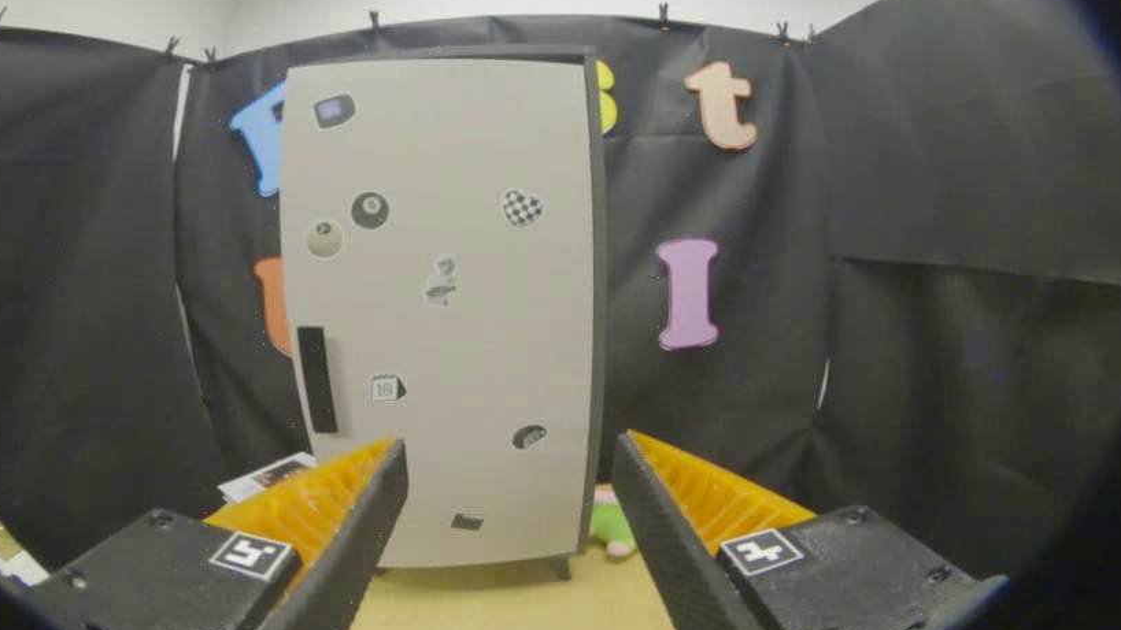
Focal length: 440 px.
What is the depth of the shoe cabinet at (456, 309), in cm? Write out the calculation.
True size ≈ 33.2 cm
Edge pixels: (286, 311), (600, 308)
Size in the image = √((600 - 286)² + (311 - 308)²) = 314 px
Depth = focal length · true size / size in the image = 440 · 33.2 / 314 = 46.5 cm
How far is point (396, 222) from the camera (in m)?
0.428
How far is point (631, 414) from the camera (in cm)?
102.6
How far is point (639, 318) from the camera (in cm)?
101.0
